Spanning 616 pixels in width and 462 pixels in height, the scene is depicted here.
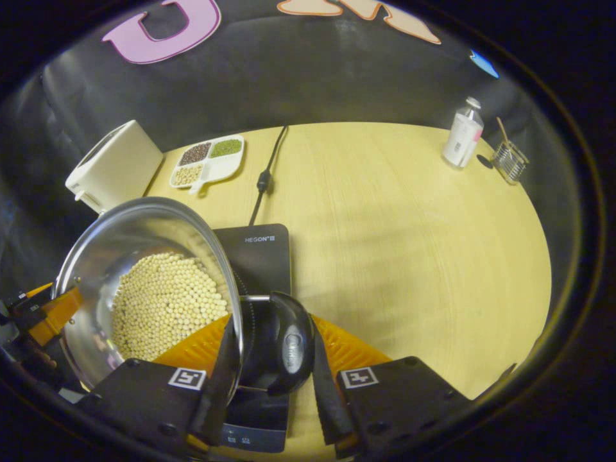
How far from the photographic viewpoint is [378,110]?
40.9cm

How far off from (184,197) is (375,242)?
33.8 centimetres

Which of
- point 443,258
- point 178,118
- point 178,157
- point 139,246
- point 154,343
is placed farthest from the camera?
point 178,157

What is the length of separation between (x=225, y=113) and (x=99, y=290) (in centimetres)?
46.3

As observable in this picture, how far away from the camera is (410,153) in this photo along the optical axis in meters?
0.374

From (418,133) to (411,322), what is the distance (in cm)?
47.8

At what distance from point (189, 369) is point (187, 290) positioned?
0.488 feet

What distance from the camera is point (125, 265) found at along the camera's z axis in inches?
7.32

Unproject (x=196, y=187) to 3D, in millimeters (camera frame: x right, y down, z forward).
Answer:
(-195, -91, 318)

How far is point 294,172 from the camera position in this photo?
0.353m

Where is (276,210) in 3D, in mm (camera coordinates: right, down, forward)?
(-48, -37, 314)

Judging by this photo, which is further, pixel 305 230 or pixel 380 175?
pixel 380 175

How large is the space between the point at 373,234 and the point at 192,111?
1.522 ft

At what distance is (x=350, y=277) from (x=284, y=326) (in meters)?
0.162

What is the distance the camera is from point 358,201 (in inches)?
12.43

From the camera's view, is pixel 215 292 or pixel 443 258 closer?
pixel 215 292

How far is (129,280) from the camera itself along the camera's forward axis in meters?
0.183

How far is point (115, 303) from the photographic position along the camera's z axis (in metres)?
0.165

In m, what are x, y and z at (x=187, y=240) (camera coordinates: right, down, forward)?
(-0.119, 0.011, 0.178)

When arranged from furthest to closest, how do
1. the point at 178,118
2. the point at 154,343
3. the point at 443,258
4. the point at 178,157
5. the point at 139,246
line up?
the point at 178,157, the point at 178,118, the point at 443,258, the point at 139,246, the point at 154,343

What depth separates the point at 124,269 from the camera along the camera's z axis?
185 millimetres

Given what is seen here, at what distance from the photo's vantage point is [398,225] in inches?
11.45

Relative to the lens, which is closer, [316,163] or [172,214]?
[172,214]
